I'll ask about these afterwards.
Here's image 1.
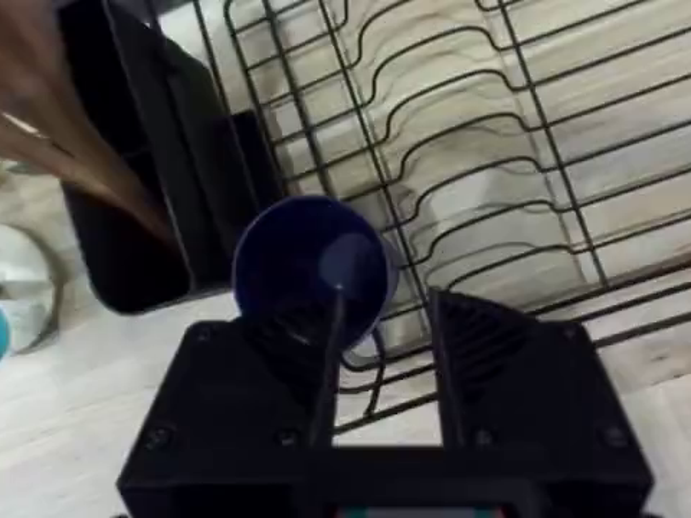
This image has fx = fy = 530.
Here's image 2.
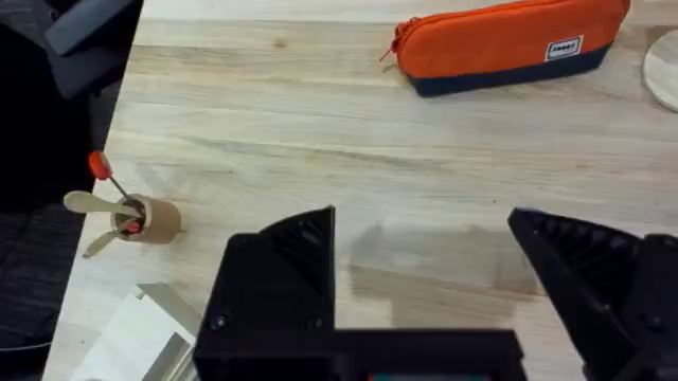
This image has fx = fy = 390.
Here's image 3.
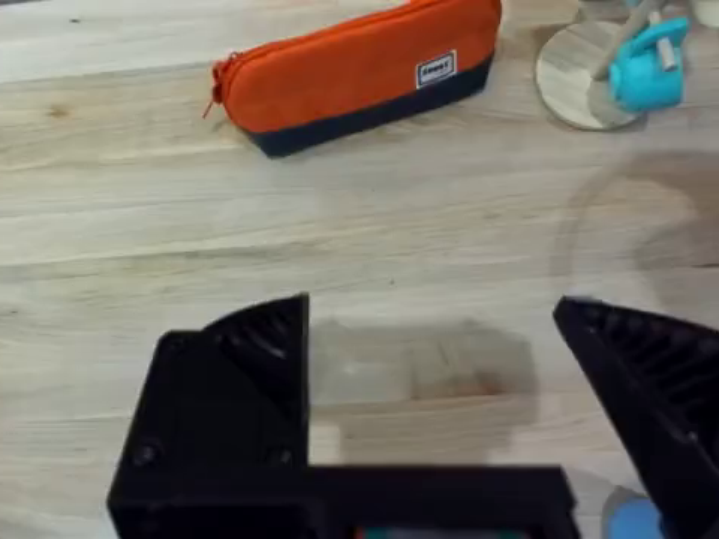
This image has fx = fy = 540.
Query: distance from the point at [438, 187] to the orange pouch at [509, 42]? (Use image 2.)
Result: It comes to 17.2 centimetres.
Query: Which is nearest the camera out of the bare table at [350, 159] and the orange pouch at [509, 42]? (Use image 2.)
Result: The orange pouch, I think.
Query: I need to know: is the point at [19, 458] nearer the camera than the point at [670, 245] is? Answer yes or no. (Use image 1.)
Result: No
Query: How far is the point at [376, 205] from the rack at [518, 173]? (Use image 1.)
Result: 9.8 centimetres
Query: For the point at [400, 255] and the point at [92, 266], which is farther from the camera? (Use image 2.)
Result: My answer is the point at [92, 266].
